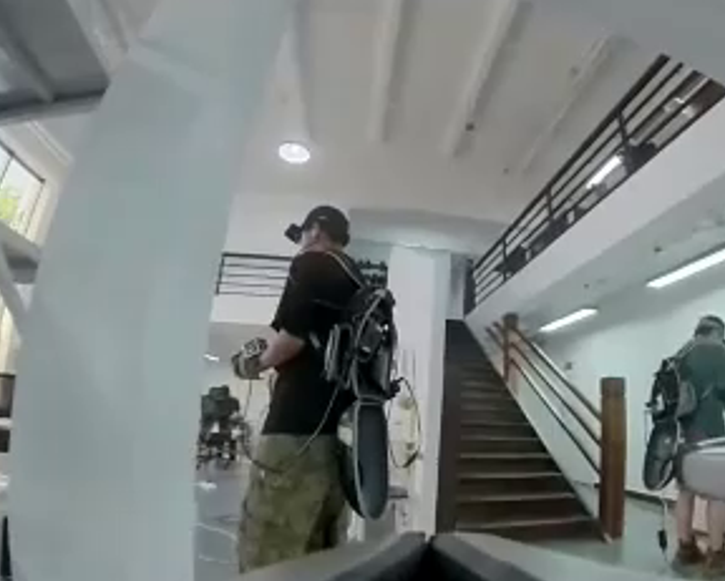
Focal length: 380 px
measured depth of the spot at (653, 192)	234.5 cm
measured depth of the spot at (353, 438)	125.3 cm
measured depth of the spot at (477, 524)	235.2 cm
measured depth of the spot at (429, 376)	247.6 cm
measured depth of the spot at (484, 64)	535.4 cm
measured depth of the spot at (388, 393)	145.8 cm
